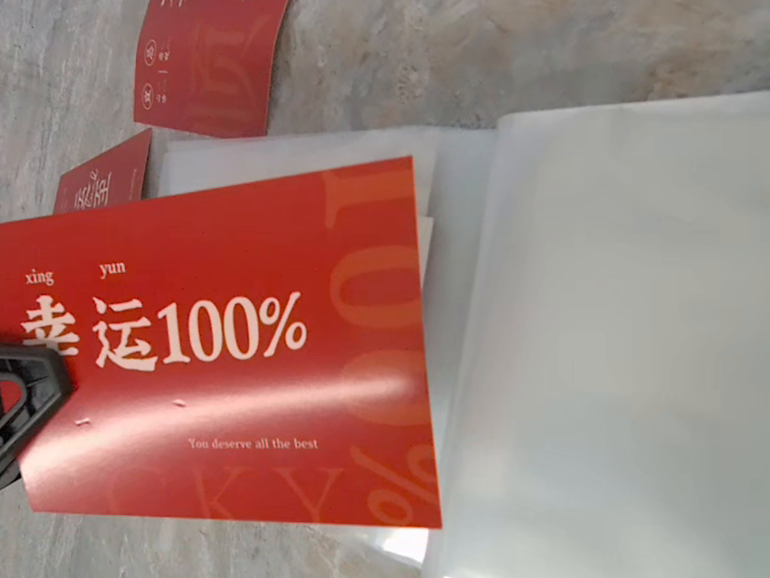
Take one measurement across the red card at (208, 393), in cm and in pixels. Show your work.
Real span: about 8.7 cm
Edges: (192, 194), (218, 517)
Span in pixels = sqrt((218 - 192)^2 + (517 - 194)^2) = 324 px
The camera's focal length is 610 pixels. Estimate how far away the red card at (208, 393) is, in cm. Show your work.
Distance from the camera = focal length * real span / span in pixels = 610 * 8.7 / 324 = 16.4 cm
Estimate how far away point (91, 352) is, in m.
0.190
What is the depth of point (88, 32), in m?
0.473
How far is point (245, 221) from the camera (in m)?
0.162
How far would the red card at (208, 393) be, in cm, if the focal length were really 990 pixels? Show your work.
Distance from the camera = focal length * real span / span in pixels = 990 * 8.7 / 324 = 26.6 cm
